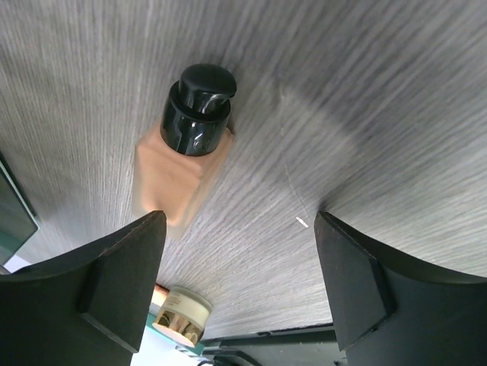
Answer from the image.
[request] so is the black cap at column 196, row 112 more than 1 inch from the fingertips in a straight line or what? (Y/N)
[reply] Y
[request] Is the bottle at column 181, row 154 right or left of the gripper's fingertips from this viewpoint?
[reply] left
